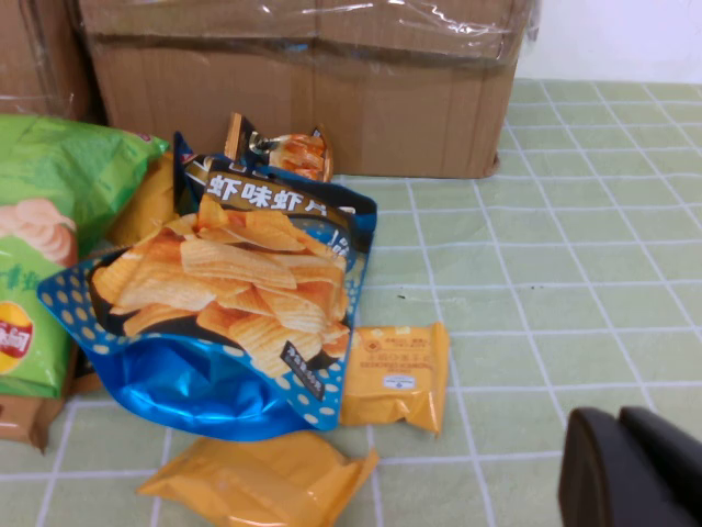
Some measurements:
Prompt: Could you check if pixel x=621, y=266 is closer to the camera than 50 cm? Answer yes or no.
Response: Yes

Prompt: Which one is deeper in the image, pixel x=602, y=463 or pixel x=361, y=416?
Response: pixel x=361, y=416

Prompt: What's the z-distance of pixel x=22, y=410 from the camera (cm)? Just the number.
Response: 30.6

